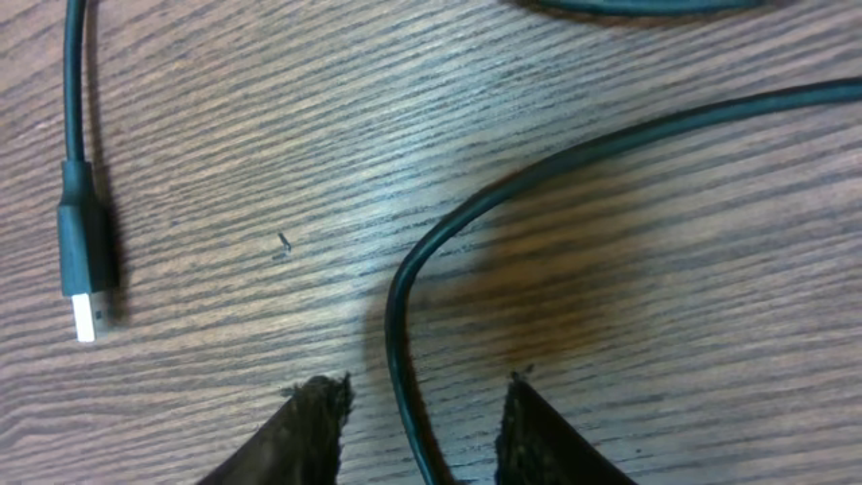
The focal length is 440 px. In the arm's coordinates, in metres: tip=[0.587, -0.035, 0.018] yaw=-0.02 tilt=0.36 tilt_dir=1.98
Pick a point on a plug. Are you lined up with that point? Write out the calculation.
Plug: pixel (81, 256)
Spot straight below the gripper: (438, 367)
Error right in the image ≈ -0.097 m
Error up in the image ≈ 0.027 m
Image right, in the arm's axes = (cos(yaw), sin(yaw)) = (cos(-0.02), sin(-0.02)) = (1.000, -0.020)
Image up, in the arm's axes = (-sin(yaw), cos(yaw)) = (0.020, 1.000)
Move = error right * image right + error up * image up = -0.097 * (1.000, -0.020) + 0.027 * (0.020, 1.000) = (-0.096, 0.029) m
New position = tip + move = (0.587, -0.035) + (-0.096, 0.029) = (0.491, -0.006) m
Distance to move = sqrt((-0.096)^2 + 0.029^2) = 0.100 m
Lined up (within 0.02 m)? 0.100 >= 0.02, so no
